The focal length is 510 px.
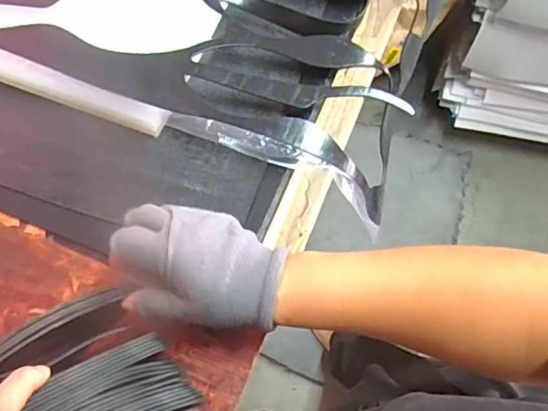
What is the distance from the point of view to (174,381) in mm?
342

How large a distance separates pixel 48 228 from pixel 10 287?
2.23 inches

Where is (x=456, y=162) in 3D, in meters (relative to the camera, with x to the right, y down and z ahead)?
(0.508, -0.119, 1.425)

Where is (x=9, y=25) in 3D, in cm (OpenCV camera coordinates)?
(-24.9, -17.0, 48.3)

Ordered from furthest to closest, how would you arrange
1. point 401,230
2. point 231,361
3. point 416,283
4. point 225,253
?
point 401,230 → point 231,361 → point 225,253 → point 416,283

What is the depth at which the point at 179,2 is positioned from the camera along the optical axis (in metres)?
0.501

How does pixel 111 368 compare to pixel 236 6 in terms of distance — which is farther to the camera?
pixel 236 6

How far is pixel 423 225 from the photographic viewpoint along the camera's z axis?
1363 mm

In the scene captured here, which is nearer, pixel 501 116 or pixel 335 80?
pixel 335 80

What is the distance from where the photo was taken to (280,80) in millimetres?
495

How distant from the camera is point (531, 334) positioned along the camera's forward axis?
0.276 m

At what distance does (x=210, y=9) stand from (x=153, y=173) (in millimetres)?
175

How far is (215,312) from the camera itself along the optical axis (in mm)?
329

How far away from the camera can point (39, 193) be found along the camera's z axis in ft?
1.470

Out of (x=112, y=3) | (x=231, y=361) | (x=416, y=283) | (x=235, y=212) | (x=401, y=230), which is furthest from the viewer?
(x=401, y=230)

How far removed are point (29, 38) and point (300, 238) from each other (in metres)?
0.314

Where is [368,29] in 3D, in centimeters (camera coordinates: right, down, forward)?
(9.3, -17.3, 50.4)

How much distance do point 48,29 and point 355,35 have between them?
0.293 metres

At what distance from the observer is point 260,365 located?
1.261m

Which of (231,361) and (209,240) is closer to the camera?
(209,240)

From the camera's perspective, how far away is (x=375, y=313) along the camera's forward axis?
1.020 feet

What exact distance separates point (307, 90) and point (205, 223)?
7.06 inches

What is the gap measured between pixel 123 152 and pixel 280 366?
2.991ft
